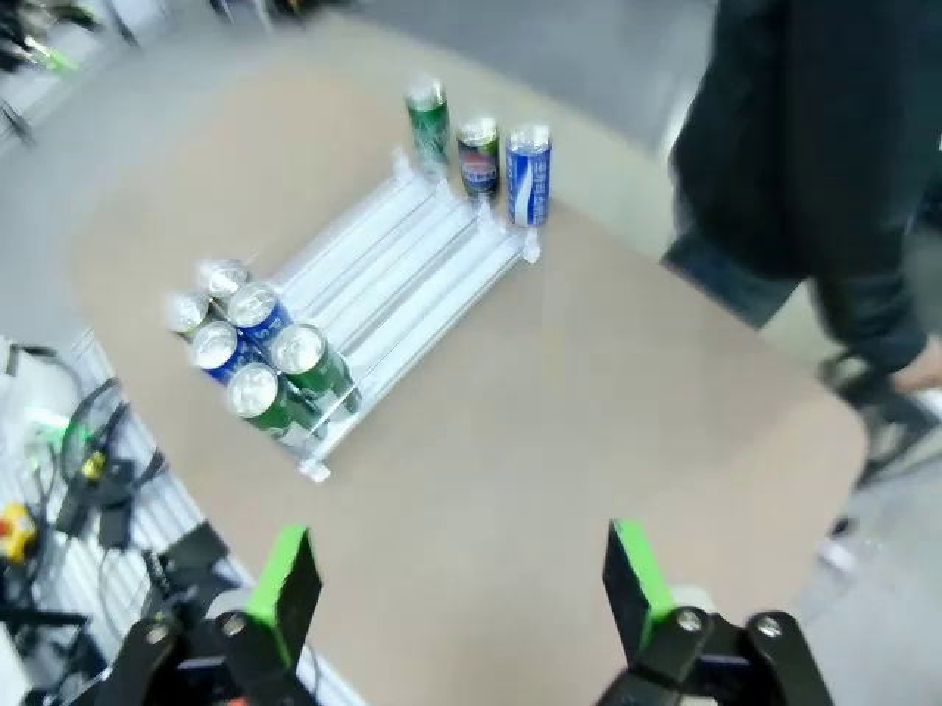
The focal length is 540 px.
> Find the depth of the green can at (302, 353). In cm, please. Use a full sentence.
Seen from the camera, the green can at (302, 353) lies at a depth of 46.4 cm.
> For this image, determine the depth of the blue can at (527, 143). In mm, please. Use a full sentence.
The camera sees the blue can at (527, 143) at a depth of 558 mm.
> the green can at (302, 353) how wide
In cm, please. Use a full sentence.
The green can at (302, 353) is roughly 4.9 cm across.
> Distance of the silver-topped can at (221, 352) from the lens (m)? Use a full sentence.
The silver-topped can at (221, 352) sits 0.473 m from the camera.
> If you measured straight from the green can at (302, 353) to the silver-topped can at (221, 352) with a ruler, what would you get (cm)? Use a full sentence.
The estimated distance from the silver-topped can at (221, 352) to the green can at (302, 353) is 8.7 cm.
